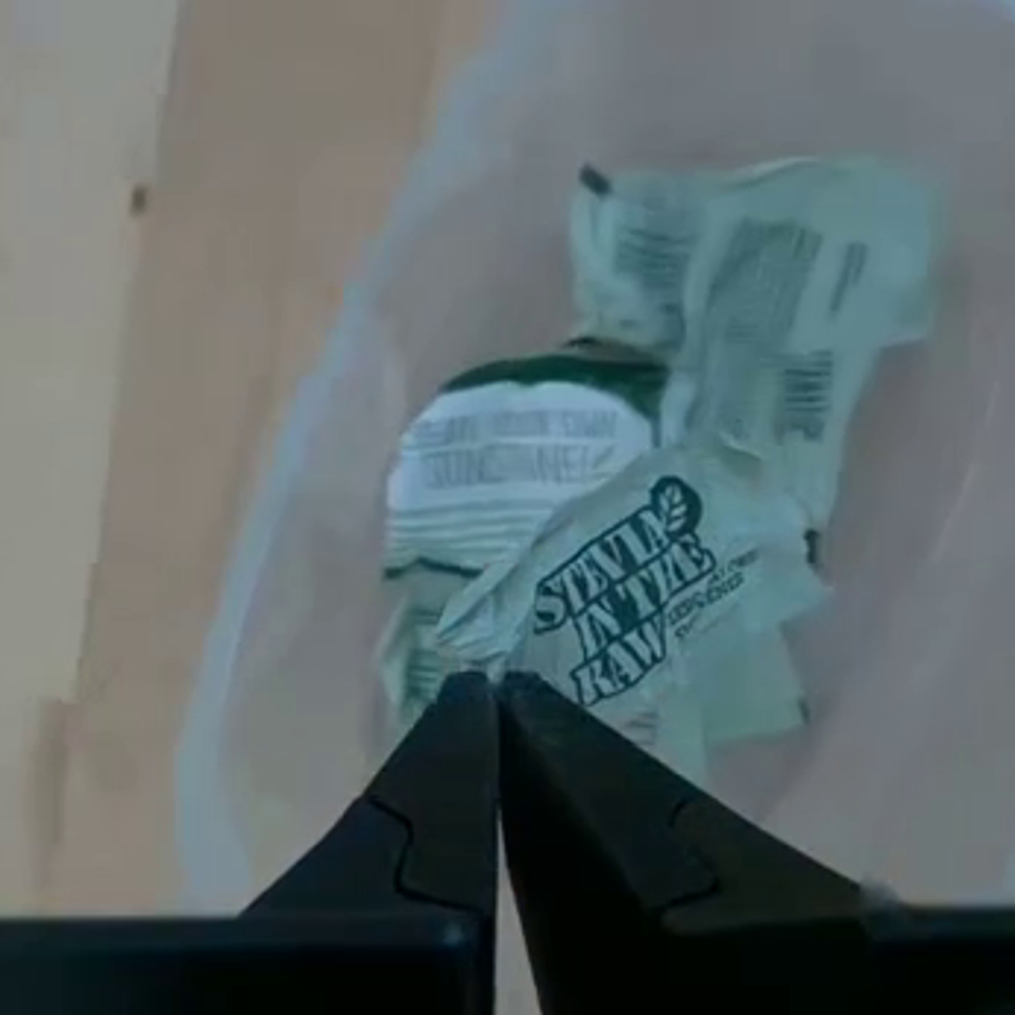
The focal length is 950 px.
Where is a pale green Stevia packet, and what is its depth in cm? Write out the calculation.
Location: (661, 576)
Opposite edges: (544, 525), (745, 661)
Size in the image = √((745 - 544)² + (661 - 525)²) = 243 px
Physical size ≈ 3.7 cm
Distance = focal length × physical size / size in the image = 950 × 3.7 / 243 = 14.5 cm
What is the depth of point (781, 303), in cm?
13.7
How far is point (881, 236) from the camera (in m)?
0.134
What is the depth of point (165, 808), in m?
0.174
